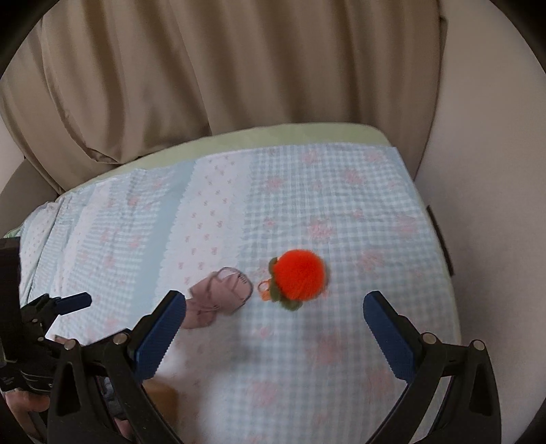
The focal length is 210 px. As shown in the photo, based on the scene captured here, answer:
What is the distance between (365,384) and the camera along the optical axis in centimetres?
21.7

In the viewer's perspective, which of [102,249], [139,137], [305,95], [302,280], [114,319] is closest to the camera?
[302,280]

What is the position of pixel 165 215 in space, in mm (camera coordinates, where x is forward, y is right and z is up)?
(459, -259, 44)

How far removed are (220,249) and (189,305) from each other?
0.120m

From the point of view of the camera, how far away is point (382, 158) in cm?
43.4

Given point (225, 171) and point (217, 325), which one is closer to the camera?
point (217, 325)

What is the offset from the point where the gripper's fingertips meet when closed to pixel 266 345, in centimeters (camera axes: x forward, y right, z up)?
(15.0, -1.1, -13.0)

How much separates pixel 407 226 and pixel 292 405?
357 millimetres

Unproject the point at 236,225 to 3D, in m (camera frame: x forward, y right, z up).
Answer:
(0.404, -0.071, 0.015)

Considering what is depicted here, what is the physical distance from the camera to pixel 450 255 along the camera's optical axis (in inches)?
16.63

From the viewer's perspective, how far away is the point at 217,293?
0.317 m

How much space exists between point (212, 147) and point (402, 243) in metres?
0.571

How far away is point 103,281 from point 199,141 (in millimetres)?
527

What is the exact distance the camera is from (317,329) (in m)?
0.279

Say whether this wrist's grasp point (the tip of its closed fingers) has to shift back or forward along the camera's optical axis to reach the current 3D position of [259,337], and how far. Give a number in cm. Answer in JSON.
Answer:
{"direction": "forward", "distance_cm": 15.9}

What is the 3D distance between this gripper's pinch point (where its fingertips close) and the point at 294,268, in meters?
0.151

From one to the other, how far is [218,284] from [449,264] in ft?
1.921

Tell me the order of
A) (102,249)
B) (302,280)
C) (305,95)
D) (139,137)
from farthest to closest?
(139,137) > (305,95) > (102,249) > (302,280)

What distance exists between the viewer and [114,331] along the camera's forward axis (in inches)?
12.52

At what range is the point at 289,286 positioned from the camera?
0.273 m

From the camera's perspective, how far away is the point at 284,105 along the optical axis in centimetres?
55.5

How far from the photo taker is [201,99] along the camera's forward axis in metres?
0.574

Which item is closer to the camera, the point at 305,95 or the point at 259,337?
the point at 259,337

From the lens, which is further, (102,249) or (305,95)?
(305,95)

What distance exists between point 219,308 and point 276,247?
14.2cm

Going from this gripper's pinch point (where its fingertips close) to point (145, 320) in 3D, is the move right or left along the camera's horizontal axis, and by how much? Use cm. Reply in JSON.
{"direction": "left", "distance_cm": 6.0}

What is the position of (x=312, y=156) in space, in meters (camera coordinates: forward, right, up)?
(0.468, 0.093, 0.181)
